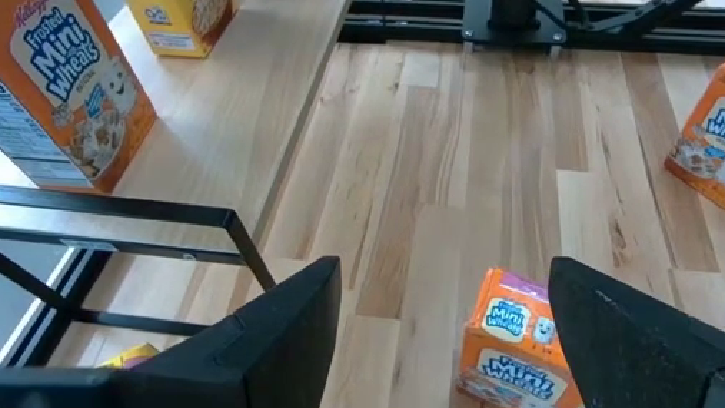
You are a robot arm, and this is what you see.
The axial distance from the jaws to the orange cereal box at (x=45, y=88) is 5.2 inches.
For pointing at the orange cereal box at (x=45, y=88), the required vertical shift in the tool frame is up.
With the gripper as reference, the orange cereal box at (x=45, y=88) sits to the left.
